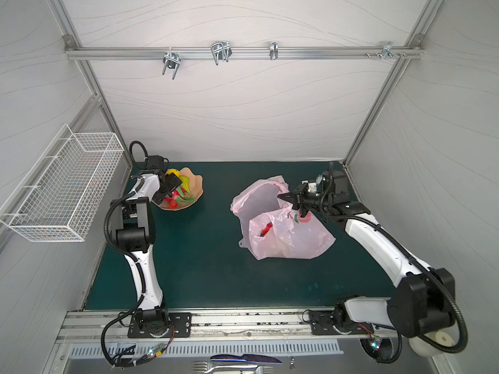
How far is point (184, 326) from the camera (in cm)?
74.5
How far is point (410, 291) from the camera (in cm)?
41.5
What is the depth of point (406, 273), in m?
0.437
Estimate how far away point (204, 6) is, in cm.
74.2
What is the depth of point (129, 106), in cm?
101.5
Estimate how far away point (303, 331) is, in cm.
74.3
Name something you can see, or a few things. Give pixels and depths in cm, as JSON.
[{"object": "dark blue knife", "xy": [244, 358], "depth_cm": 69.4}, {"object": "aluminium cross rail", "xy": [71, 53], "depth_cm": 79.6}, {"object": "silver fork", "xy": [204, 366], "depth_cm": 66.6}, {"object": "white wire basket", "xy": [58, 199], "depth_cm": 69.6}]
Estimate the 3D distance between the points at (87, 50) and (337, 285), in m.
1.249
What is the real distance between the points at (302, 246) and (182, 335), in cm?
48.7
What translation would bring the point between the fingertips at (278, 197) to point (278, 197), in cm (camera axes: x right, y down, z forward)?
0.1, 0.0, -1.2
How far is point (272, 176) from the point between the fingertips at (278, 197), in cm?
14.0
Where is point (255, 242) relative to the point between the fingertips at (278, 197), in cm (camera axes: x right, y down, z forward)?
-8.1, 15.8, -0.6
